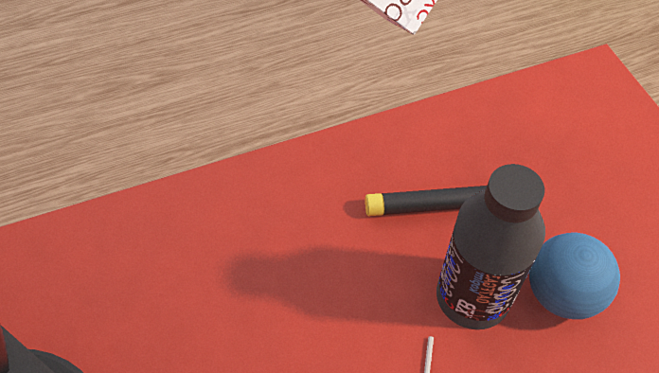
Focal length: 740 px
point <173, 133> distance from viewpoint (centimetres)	166
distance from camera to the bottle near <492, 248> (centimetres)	42
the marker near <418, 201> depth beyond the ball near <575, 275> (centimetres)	7
